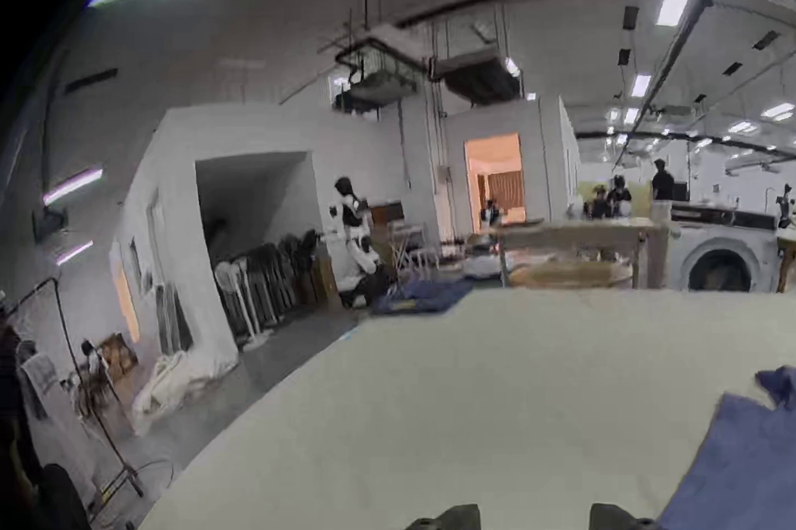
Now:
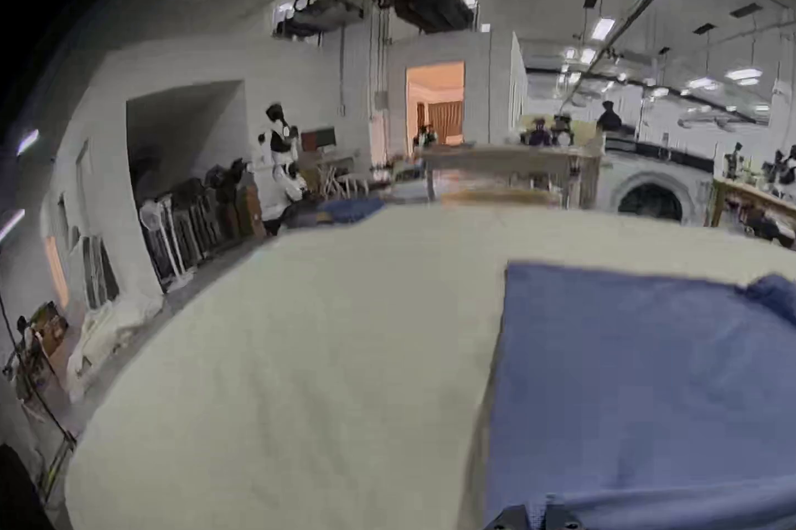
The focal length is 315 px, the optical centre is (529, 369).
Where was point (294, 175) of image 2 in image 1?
[366, 248]
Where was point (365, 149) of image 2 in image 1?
[433, 223]
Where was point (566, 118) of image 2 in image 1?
[621, 183]
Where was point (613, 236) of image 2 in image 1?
[697, 321]
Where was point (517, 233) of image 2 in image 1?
[605, 326]
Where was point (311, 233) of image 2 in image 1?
[396, 320]
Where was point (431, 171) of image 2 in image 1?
[504, 253]
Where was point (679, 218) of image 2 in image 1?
[747, 282]
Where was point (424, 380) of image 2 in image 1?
[547, 509]
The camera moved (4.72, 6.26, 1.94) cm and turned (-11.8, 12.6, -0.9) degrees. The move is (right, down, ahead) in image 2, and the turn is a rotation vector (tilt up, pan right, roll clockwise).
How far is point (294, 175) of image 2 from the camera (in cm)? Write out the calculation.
Same point in image 1: (366, 248)
Lens distortion: too large to triangulate
Estimated depth ≈ 234.2 cm
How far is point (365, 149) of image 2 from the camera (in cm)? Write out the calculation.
Same point in image 1: (433, 223)
Lens distortion: too large to triangulate
Estimated depth ≈ 417.6 cm
